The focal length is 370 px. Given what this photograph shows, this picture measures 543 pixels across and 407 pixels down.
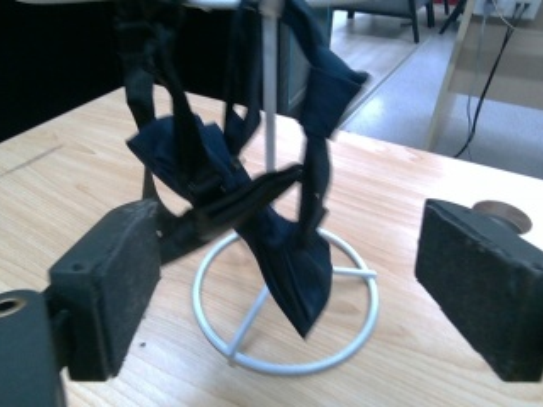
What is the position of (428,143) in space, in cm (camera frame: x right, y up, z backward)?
(61.8, 23.8, -147.3)

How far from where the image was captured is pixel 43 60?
1022mm

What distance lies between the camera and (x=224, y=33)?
4.099 ft

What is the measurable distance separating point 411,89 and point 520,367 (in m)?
2.290

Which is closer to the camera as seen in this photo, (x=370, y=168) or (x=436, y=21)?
(x=370, y=168)

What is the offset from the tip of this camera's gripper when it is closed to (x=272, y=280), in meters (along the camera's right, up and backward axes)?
(-0.005, -0.027, -0.047)

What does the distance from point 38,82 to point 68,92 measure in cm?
10.6

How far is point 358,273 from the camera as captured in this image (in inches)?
11.11

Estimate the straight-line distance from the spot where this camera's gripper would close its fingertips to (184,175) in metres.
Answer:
0.046

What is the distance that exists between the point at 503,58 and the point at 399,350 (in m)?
1.279

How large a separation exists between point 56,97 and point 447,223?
126.3cm

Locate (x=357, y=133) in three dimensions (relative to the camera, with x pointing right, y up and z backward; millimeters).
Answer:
(400, 330, -1744)

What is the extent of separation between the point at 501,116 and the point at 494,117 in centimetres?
4.1

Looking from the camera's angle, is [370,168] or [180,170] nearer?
[180,170]

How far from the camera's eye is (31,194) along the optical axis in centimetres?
36.6

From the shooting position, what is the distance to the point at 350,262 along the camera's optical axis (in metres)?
0.299

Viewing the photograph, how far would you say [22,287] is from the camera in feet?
0.910

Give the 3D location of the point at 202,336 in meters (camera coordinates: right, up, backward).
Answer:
(-0.047, -0.090, -0.247)

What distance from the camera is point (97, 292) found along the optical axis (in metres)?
0.064

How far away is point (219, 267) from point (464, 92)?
1311 mm

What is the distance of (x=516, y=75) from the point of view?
47.36 inches

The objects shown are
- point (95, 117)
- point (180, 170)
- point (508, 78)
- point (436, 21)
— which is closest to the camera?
point (180, 170)

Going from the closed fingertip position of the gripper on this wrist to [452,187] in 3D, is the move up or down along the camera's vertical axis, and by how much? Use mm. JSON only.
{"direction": "up", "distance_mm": 23}

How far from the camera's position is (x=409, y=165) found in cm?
40.8

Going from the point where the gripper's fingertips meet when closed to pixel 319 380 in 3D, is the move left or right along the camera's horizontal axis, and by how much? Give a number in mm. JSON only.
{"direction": "right", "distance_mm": 25}

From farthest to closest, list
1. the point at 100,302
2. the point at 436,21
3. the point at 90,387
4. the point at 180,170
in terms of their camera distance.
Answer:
the point at 436,21 → the point at 90,387 → the point at 180,170 → the point at 100,302

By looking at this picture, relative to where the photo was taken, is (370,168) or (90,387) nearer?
(90,387)
